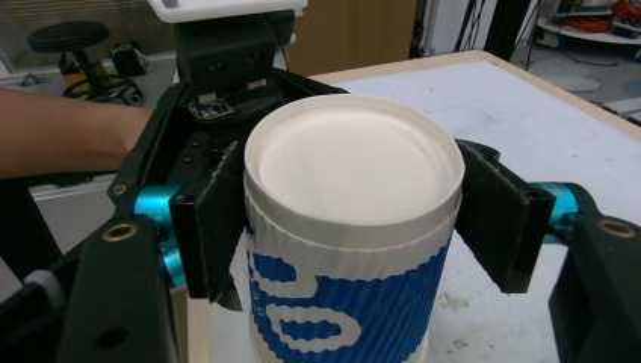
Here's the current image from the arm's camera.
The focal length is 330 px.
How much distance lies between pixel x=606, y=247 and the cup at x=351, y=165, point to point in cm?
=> 5.3
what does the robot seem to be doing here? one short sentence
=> It seems to be gripping an upside-down paper cup between its two jaws.
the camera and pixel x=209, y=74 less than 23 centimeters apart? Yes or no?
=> yes
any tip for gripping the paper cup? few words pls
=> Squeeze gently so it doesn't crush.
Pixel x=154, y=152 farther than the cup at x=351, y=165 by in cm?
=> 6.3
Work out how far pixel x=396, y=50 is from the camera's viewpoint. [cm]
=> 198.2
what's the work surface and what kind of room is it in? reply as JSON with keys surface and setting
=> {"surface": "white tabletop with a wooden edge", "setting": "indoor lab or workshop"}
